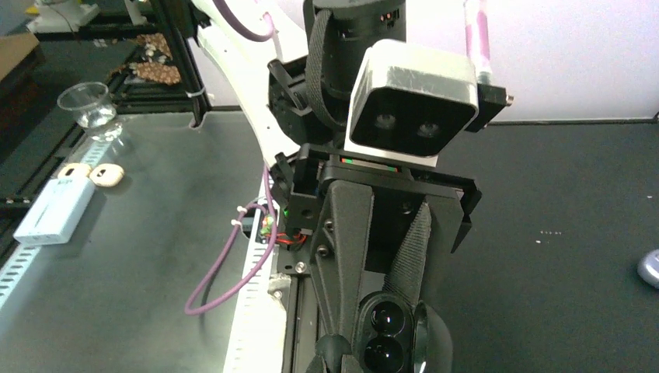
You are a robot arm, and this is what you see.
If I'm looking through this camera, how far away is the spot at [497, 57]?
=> 0.63 meters
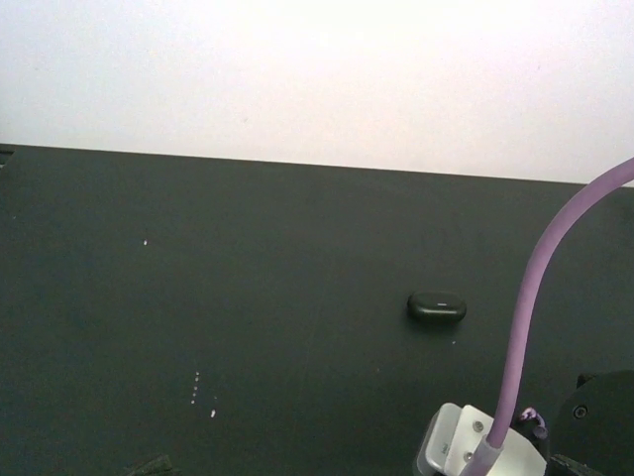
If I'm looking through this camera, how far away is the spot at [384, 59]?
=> 0.60 meters
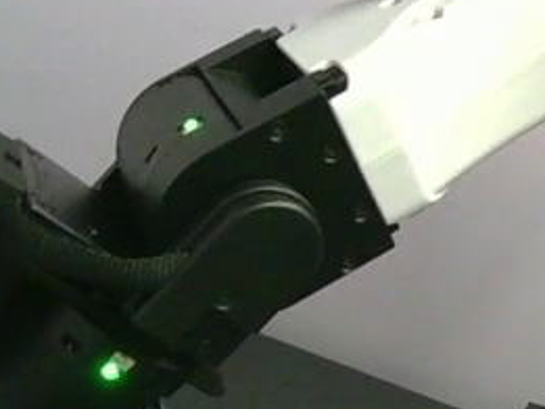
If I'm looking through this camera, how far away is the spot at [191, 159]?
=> 0.26 meters
